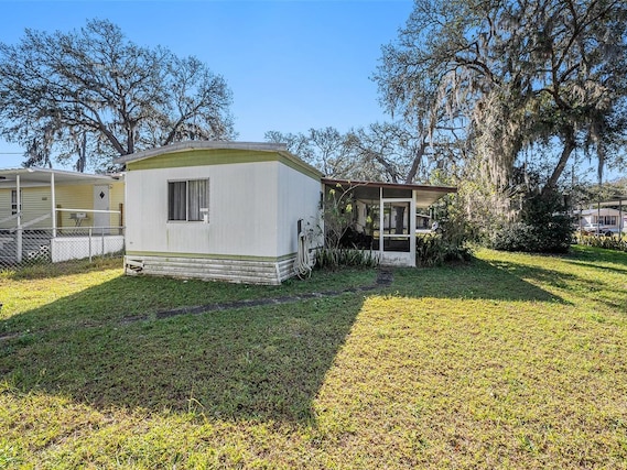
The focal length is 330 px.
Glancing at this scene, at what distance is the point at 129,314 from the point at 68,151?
66.6 feet

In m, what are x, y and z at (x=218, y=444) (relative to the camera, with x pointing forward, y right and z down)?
(2.31, -0.65, 1.45)

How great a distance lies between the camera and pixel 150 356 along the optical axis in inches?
145

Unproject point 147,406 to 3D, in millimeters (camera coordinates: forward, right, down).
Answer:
(2725, -1356, 1404)

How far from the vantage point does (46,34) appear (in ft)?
56.3

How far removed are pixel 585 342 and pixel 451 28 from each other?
14.6 m

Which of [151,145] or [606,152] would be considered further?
[151,145]

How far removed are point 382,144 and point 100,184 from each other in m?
18.3

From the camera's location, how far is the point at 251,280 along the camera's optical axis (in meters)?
7.44

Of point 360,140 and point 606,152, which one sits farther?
point 360,140

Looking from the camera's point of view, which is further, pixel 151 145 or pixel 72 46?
pixel 151 145

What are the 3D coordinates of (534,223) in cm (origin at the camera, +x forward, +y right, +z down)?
(1481, 991, -49)

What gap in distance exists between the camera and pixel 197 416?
259 centimetres

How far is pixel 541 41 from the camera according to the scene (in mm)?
12008

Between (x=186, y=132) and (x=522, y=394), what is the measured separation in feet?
72.9

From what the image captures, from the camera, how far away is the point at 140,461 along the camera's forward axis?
2.13 metres

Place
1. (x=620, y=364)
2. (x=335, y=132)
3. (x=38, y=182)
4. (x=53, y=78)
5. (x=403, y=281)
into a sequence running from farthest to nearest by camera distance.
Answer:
(x=335, y=132), (x=53, y=78), (x=38, y=182), (x=403, y=281), (x=620, y=364)

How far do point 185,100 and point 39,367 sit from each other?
20830 millimetres

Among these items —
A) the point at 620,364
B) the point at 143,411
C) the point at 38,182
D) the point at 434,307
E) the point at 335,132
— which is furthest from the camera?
the point at 335,132

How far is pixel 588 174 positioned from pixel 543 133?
3.76 m

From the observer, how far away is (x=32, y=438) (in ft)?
7.64

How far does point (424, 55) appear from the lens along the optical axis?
15159 millimetres

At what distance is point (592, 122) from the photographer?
12766mm
